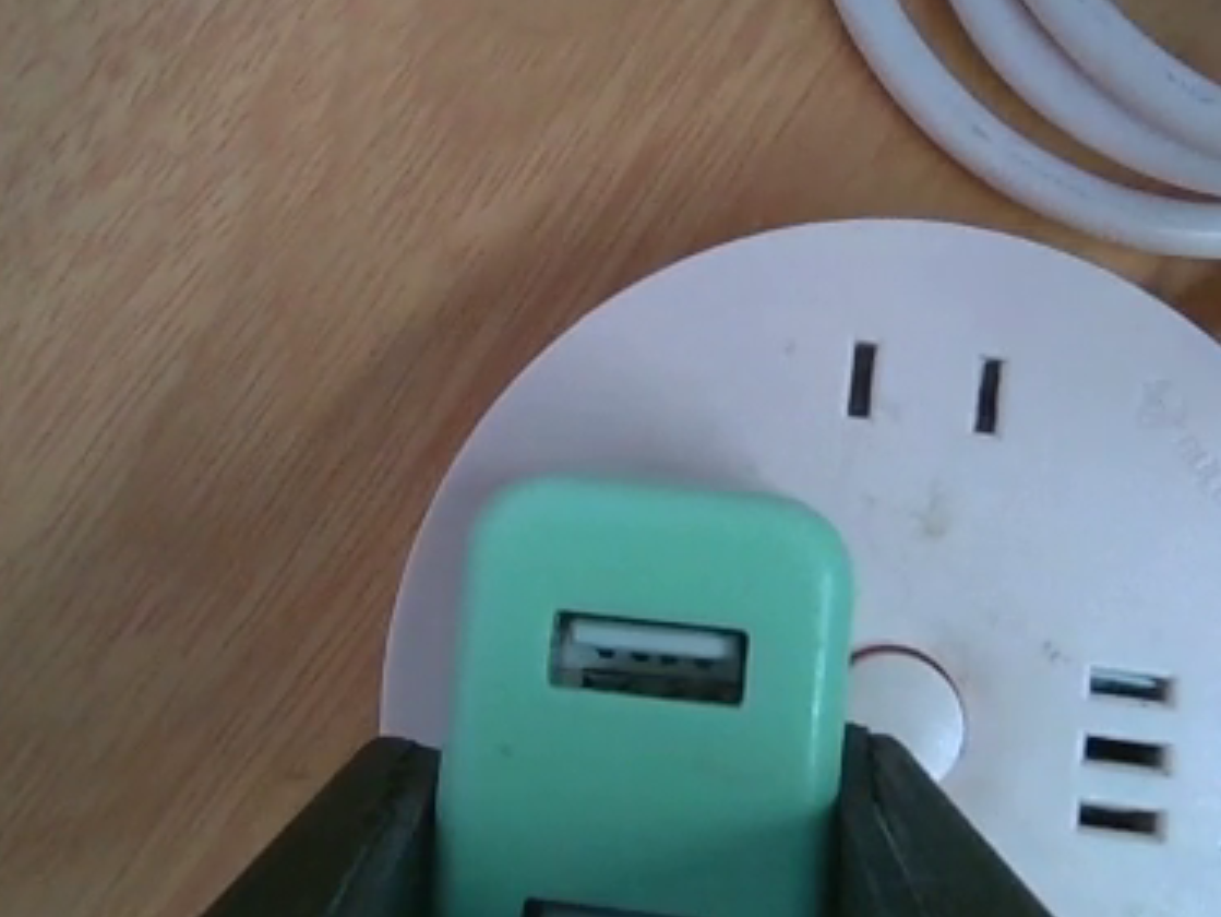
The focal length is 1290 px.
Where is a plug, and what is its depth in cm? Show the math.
Location: (643, 754)
Endpoints: (439, 782), (830, 824)
Span in the image = sqrt((830 - 439)^2 + (824 - 782)^2) = 393 px
Actual span ≈ 2.5 cm
Distance = focal length * actual span / span in the image = 1290 * 2.5 / 393 = 8.2 cm
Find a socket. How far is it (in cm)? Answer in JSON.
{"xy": [1085, 522], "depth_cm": 12.6}
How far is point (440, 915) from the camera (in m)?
0.080
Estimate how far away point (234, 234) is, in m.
0.162
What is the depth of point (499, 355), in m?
0.160
